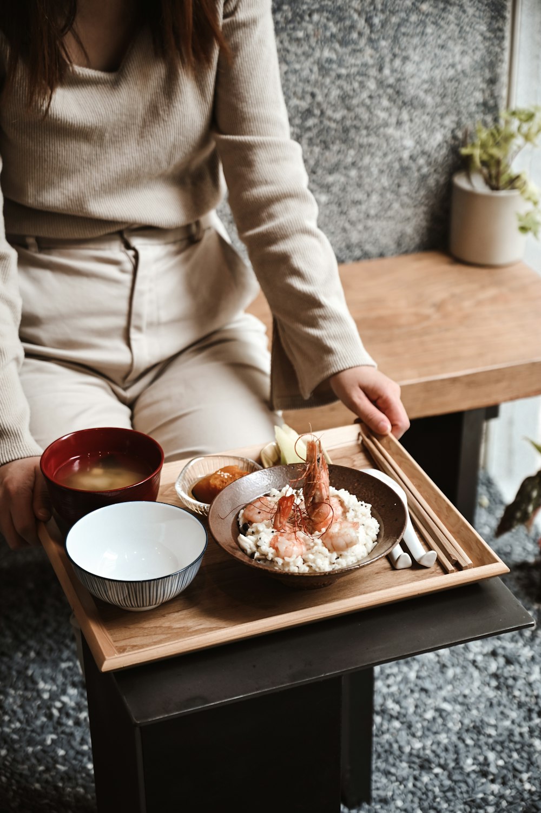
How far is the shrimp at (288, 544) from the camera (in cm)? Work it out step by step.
Edge pixels: (270, 545), (306, 545)
True size ≈ 3.7 cm
Size in the image = 306 - 270 = 36 px
Focal length ≈ 800 px
Depth = focal length · true size / size in the image = 800 · 3.7 / 36 = 82.2 cm
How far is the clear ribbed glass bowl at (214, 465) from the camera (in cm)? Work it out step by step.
Edge pixels: (186, 507), (244, 457)
True size ≈ 10.1 cm
Size in the image = √((244 - 186)² + (507 - 457)²) = 77 px
Depth = focal length · true size / size in the image = 800 · 10.1 / 77 = 104.9 cm
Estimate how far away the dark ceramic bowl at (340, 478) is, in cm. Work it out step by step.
Edge pixels: (208, 523), (406, 523)
True size ≈ 22.5 cm
Size in the image = 406 - 208 = 198 px
Depth = focal length · true size / size in the image = 800 · 22.5 / 198 = 90.9 cm
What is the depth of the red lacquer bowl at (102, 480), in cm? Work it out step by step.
Edge pixels: (47, 490), (162, 449)
True size ≈ 14.6 cm
Size in the image = √((162 - 47)² + (490 - 449)²) = 122 px
Depth = focal length · true size / size in the image = 800 · 14.6 / 122 = 95.7 cm
